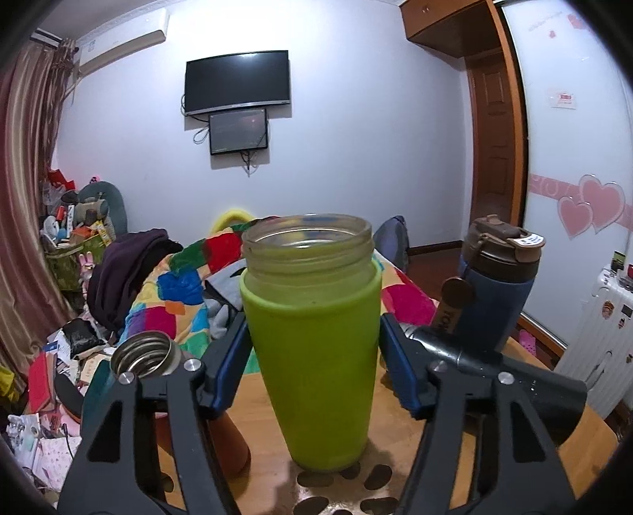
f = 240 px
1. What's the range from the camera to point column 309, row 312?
0.3 feet.
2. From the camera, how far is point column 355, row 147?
5.6 feet.
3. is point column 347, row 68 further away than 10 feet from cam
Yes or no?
No.
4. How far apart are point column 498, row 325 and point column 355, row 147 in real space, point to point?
5.9 feet.
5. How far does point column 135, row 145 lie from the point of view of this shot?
4.2 feet.
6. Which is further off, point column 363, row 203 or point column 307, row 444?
Point column 363, row 203.
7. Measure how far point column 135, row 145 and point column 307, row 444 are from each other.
6.6 feet.
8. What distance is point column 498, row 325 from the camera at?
0.6 feet.
